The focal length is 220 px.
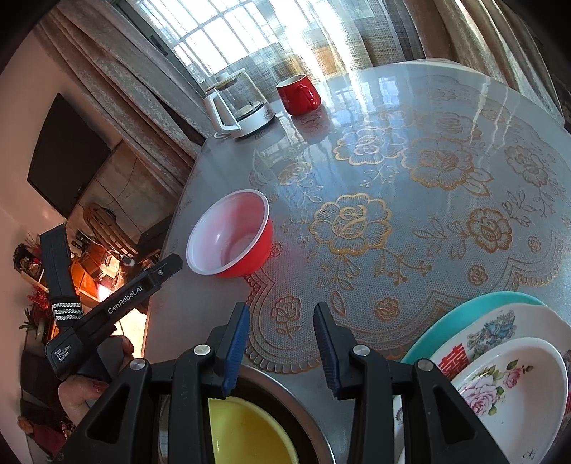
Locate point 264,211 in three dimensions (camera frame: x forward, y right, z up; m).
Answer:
(0.240, -0.023, 0.022)

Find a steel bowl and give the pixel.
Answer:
[301, 410]

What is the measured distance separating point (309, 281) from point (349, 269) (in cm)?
4.1

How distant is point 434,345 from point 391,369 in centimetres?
9.3

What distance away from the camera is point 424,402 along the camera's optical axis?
42 millimetres

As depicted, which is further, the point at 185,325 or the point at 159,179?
the point at 159,179

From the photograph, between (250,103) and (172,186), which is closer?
(250,103)

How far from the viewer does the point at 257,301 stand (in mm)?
227

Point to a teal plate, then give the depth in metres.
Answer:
[461, 321], 0.117 metres

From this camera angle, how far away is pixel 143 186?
1186mm

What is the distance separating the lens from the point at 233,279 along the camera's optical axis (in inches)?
10.29

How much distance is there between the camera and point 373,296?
0.580 ft

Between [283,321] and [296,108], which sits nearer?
[283,321]

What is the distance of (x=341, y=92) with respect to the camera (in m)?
0.483

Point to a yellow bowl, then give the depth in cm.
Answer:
(250, 433), 13.1 cm

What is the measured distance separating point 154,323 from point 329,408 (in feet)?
0.935

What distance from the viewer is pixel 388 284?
0.176 meters

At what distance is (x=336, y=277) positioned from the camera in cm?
20.4

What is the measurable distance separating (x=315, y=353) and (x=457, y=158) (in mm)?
294

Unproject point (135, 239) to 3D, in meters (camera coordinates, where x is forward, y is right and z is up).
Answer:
(1.462, -1.197, -0.038)

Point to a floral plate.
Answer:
[501,325]

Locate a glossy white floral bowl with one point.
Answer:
[515,393]
